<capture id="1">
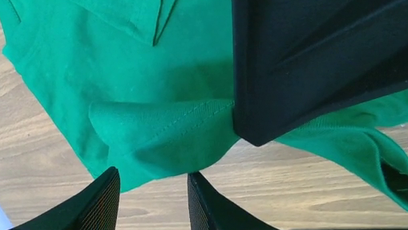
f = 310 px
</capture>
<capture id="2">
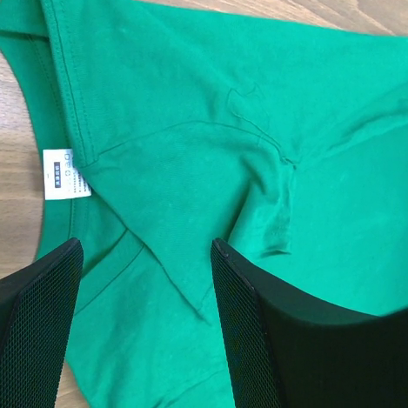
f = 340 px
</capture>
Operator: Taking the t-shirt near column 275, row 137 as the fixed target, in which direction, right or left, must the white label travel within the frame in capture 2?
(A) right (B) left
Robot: (A) right
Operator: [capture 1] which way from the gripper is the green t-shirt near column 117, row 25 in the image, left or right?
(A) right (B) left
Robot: (B) left
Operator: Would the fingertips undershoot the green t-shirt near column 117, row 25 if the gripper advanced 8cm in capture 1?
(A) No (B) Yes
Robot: (B) Yes
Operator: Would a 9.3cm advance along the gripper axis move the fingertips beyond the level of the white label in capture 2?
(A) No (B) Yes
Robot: (B) Yes
